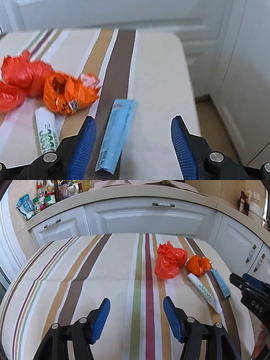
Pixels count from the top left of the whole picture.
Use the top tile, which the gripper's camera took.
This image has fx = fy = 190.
What's the grasp width for the flat light-blue packet at (115, 137)? Answer: 20 millimeters
What's the spatial distance between the orange bag at (67, 95) and the crumpled red plastic bag at (16, 82)? Answer: 64 millimeters
